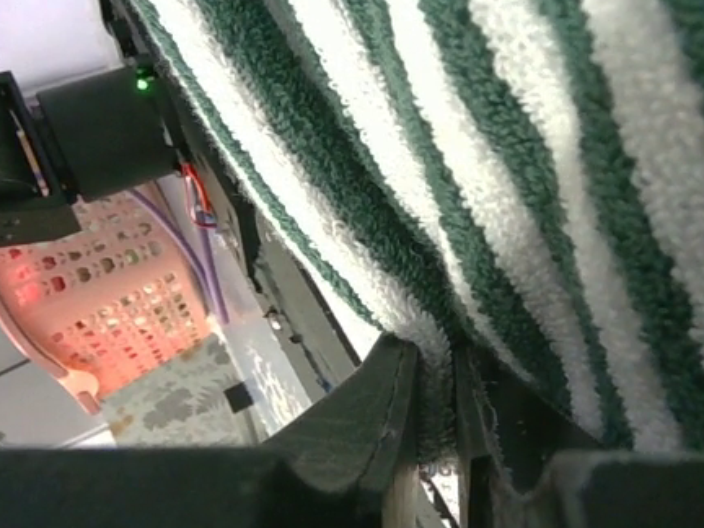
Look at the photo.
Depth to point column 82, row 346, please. Looks like 750 millimetres.
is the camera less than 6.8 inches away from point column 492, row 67 yes
